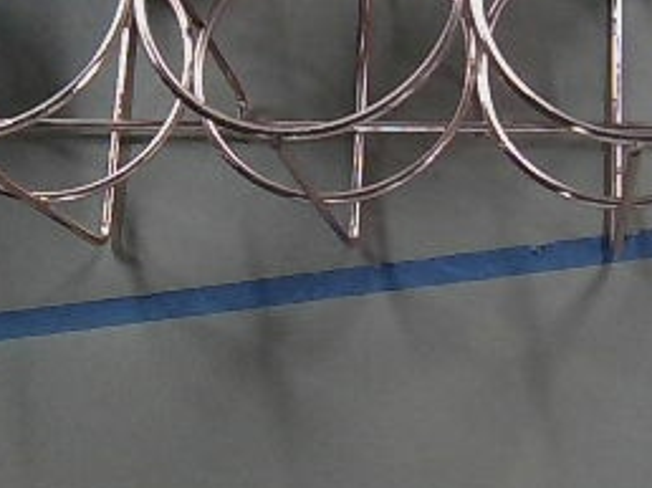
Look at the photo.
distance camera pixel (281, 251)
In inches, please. The z-distance from the camera to pixel (281, 251) is 16.0 inches.
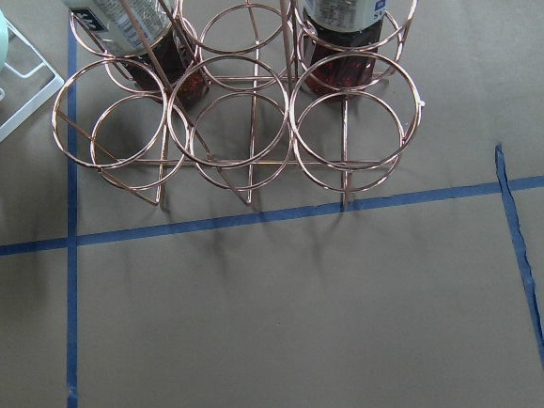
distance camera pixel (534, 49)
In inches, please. The z-distance from the camera to pixel (534, 49) is 16.3 inches.
